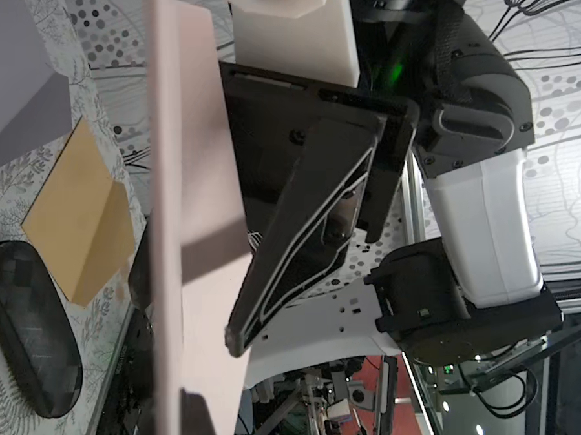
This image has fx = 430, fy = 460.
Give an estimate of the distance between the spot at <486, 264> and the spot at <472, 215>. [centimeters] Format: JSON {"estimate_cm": 5.9}
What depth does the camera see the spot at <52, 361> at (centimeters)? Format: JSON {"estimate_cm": 36.0}
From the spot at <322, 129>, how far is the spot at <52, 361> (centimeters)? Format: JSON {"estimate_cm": 33.0}
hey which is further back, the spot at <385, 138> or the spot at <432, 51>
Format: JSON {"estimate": "spot at <432, 51>"}
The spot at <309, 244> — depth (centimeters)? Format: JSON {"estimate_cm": 18.6}
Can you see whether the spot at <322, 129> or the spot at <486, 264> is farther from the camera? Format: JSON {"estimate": "spot at <486, 264>"}
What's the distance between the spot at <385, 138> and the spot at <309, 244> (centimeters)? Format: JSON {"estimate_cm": 4.9}
